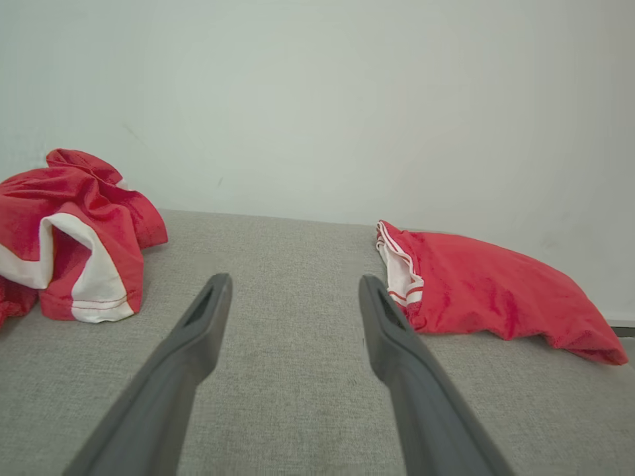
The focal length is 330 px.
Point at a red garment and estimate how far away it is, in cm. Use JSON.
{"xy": [469, 288], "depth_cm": 30.9}
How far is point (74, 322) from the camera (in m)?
0.237
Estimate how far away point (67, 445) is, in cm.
16.9
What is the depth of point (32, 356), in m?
0.211
